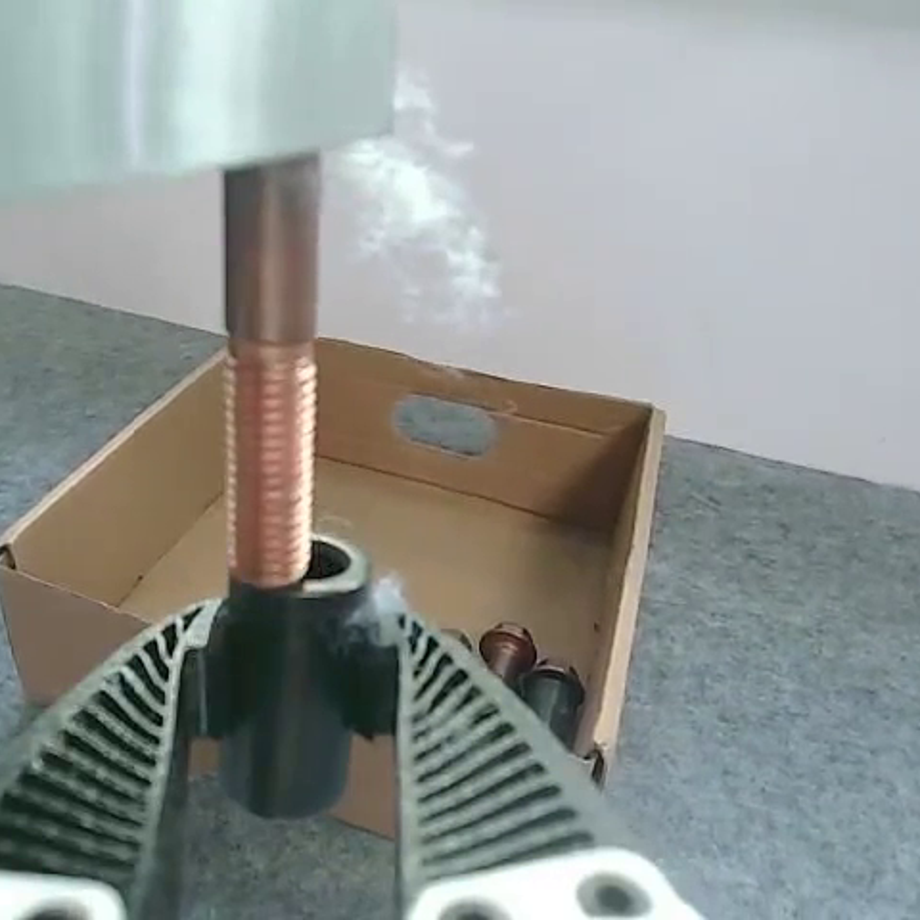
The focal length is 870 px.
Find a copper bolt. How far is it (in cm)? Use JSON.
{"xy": [271, 215], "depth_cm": 8.9}
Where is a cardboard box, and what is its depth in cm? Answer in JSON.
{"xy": [522, 526], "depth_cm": 39.7}
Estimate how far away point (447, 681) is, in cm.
10.4
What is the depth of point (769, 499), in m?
0.43
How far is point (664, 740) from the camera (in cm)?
29.8
